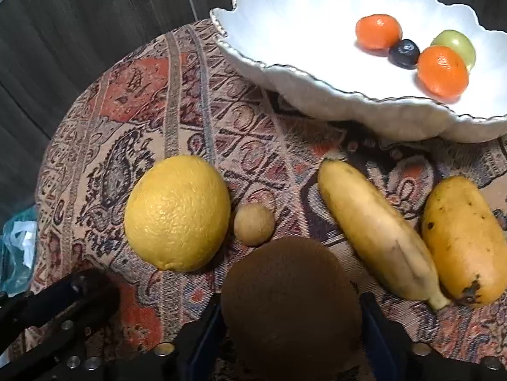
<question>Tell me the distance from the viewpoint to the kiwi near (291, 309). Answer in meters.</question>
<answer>Roughly 0.087 meters from the viewpoint.</answer>
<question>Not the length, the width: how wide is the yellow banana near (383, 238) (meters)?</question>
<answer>Just about 0.029 meters.</answer>
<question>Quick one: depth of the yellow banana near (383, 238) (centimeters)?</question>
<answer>Depth: 11.8 centimeters.</answer>
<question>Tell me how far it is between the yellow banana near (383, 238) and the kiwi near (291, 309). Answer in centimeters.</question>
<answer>5.7 centimeters or so.</answer>
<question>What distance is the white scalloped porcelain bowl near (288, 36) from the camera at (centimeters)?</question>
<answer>That's 20.6 centimeters.</answer>
